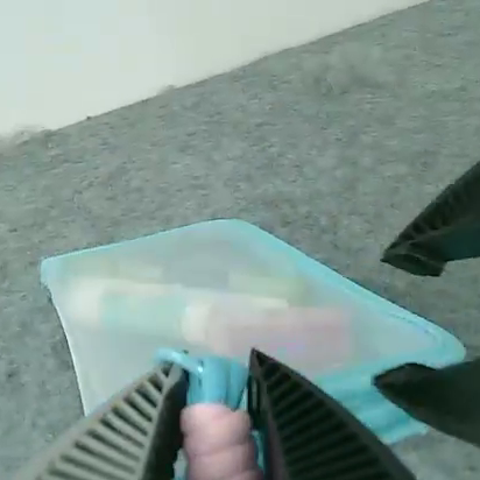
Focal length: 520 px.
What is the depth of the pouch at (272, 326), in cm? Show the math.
Physical size: about 22.7 cm
Opposite edges: (54, 305), (462, 346)
Apparent size = sqrt((462 - 54)^2 + (346 - 305)^2) = 410 px
Depth = focal length * physical size / apparent size = 520 * 22.7 / 410 = 28.8 cm
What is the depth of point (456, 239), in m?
0.13
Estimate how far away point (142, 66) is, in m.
0.45
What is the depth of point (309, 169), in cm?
38.3
